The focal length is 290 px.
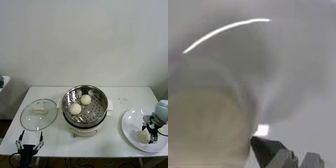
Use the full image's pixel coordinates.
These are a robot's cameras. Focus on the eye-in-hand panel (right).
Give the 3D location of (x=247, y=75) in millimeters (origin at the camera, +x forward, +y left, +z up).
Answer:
(242, 4, 7)

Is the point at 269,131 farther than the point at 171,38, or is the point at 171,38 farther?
the point at 269,131

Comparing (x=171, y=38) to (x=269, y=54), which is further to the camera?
(x=269, y=54)

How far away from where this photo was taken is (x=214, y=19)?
0.224 meters

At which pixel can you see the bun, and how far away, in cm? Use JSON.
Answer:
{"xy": [198, 130], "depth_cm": 21.7}

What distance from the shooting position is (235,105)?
0.229m

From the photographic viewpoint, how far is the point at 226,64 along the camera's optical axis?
0.777ft

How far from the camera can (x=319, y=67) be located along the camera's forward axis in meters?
0.253

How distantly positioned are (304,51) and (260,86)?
4.5cm

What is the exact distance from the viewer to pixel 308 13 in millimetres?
237

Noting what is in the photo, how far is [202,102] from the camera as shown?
211 millimetres

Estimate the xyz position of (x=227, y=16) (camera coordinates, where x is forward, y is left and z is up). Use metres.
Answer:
(0.226, 0.019, 0.053)

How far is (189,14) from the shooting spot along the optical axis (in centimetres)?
21.6

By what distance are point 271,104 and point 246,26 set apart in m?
0.067

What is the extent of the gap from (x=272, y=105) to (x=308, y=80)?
0.035 metres

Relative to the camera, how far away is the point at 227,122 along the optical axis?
21.4 centimetres

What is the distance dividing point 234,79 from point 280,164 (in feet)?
0.285
